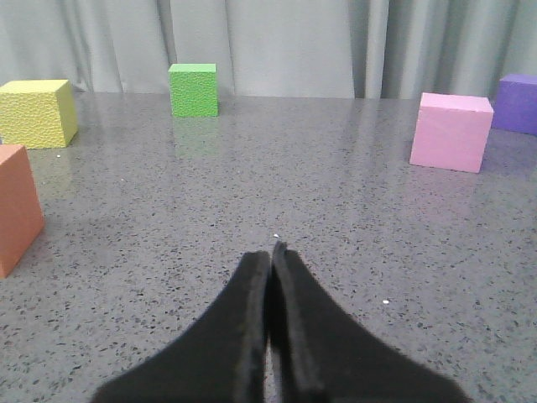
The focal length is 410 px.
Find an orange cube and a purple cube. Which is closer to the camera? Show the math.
Orange cube: pixel (21, 216), depth: about 26.3 cm
Purple cube: pixel (515, 105), depth: about 50.4 cm
Comparison: 26.3 < 50.4
Closer: orange cube
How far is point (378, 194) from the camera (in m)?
0.349
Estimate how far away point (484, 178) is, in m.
0.382
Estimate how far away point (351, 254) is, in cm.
26.8
